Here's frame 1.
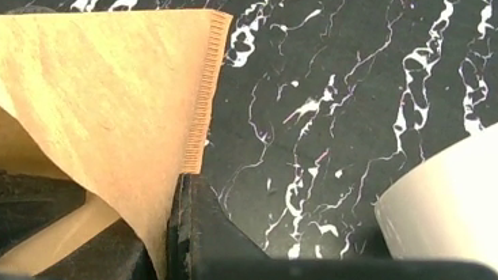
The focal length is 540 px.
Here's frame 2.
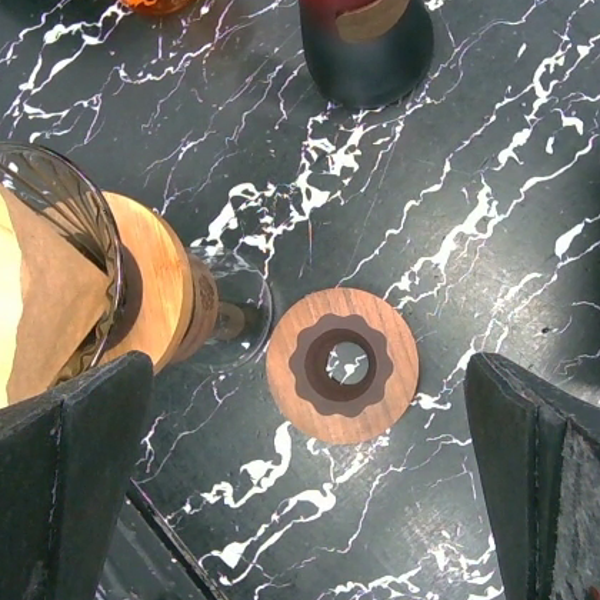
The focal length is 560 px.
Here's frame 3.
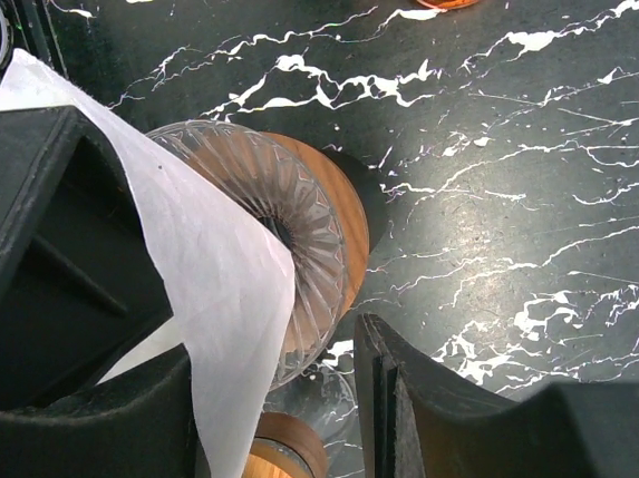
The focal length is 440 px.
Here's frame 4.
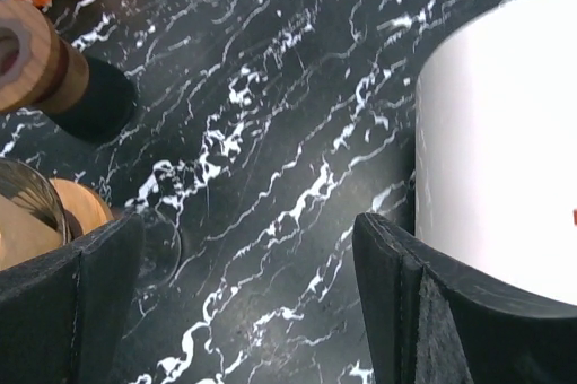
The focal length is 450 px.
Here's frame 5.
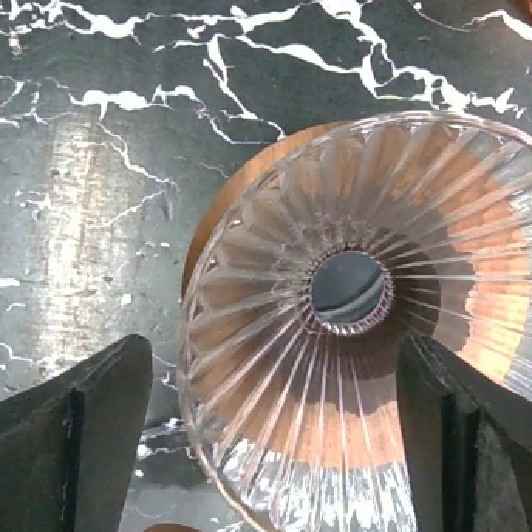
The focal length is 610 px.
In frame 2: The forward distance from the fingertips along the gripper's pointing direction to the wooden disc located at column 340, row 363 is 13.0 cm.
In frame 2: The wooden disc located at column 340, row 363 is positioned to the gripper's right.
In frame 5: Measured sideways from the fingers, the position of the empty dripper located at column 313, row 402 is 1.0 cm right.
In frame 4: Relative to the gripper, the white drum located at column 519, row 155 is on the right.
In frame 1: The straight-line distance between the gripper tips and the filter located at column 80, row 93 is 4.8 cm.
